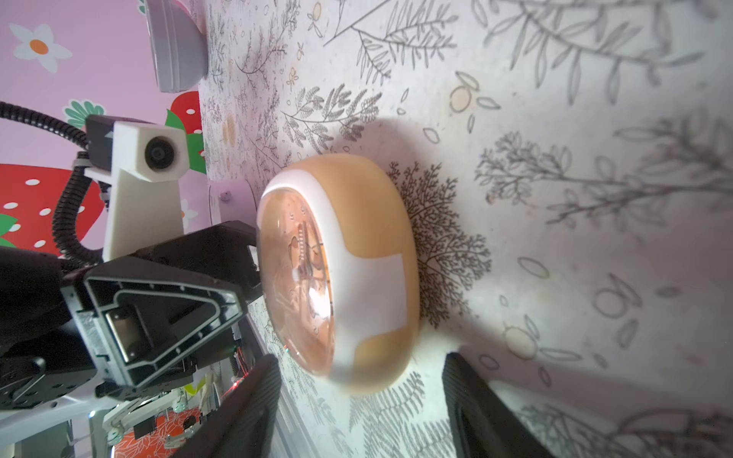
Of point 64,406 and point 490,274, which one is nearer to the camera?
point 490,274

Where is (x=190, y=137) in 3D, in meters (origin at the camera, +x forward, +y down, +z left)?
(0.555, -0.175, 0.372)

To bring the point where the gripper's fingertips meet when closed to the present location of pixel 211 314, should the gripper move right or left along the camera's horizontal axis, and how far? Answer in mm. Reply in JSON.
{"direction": "left", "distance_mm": 87}

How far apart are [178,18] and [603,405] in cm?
50.9

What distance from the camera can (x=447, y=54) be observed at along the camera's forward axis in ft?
0.276

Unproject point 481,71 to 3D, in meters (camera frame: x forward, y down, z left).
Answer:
(0.076, -0.042, -0.035)

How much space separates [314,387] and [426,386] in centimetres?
13.3

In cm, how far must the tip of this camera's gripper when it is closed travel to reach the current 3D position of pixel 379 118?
9.6

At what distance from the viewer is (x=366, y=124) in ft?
0.393

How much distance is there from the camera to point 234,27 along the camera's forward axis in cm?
26.0

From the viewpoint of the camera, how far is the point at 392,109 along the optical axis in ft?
0.347

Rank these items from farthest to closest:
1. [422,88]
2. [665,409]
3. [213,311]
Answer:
1. [213,311]
2. [422,88]
3. [665,409]

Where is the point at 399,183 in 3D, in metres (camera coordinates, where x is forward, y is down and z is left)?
(0.108, -0.016, -0.016)

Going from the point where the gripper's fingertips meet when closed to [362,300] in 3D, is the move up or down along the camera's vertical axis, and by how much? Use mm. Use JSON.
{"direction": "up", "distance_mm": 28}

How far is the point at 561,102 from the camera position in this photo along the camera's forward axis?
0.204ft

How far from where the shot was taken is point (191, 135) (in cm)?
55.5

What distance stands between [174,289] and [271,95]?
149 mm

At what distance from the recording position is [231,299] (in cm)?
13.6

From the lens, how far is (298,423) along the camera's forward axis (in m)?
0.253

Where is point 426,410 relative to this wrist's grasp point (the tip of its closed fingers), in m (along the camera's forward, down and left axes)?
(0.016, 0.025, -0.027)

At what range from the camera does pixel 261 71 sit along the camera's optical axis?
0.218 metres

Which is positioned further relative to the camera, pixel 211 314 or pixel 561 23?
pixel 211 314

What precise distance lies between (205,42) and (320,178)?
1.389 feet

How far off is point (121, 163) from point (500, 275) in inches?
7.69

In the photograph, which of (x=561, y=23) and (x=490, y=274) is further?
(x=490, y=274)

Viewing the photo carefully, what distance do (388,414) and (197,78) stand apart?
1.546 feet

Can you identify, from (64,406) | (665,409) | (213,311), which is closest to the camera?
(665,409)
